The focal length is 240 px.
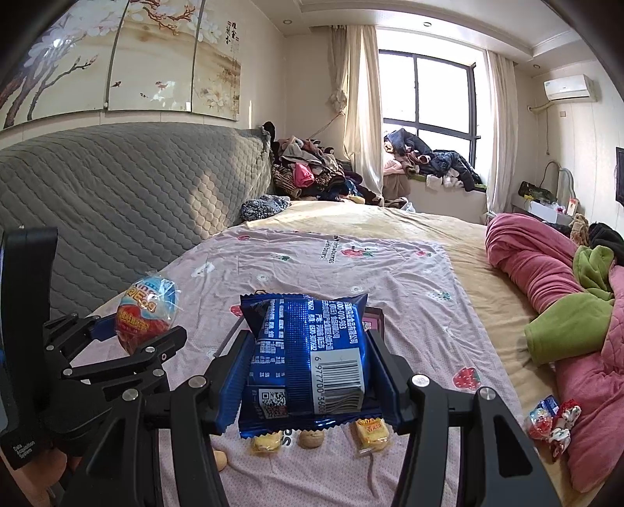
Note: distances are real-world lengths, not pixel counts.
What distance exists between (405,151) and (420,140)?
0.440m

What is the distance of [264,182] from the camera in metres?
1.656

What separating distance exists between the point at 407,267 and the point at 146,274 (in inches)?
36.41

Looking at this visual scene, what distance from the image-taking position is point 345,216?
53.98 inches

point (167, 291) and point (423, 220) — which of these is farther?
point (423, 220)

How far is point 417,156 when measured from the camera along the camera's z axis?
8.037ft

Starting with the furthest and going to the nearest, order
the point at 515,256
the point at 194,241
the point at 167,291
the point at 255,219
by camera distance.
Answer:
the point at 255,219
the point at 194,241
the point at 515,256
the point at 167,291

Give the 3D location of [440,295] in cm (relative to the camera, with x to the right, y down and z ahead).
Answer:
(37.0, 6.5, 60.9)

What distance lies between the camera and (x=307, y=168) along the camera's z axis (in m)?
1.858

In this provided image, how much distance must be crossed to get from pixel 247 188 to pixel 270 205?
187mm

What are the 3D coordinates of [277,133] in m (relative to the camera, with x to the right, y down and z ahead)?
(-0.354, -1.546, 2.316)

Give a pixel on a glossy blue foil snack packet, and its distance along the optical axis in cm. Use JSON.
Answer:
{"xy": [308, 351], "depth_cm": 9.8}

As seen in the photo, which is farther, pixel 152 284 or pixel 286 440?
pixel 286 440

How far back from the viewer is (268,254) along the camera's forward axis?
33.02 inches

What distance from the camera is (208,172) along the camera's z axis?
106.9 cm

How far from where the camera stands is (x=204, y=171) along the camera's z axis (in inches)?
40.80

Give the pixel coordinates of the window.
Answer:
(429,94)

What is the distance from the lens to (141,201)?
0.694 metres

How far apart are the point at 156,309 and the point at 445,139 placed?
373.5 centimetres
